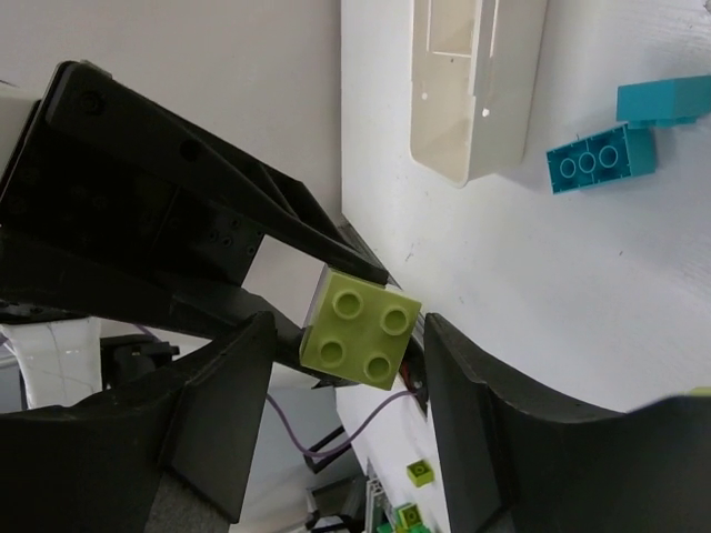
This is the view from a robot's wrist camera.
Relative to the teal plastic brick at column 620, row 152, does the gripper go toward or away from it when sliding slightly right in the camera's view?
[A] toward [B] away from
[A] toward
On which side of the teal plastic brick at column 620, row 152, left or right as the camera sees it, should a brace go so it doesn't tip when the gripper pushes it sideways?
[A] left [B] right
[B] right
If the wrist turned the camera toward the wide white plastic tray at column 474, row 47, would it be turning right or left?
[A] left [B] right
[B] right
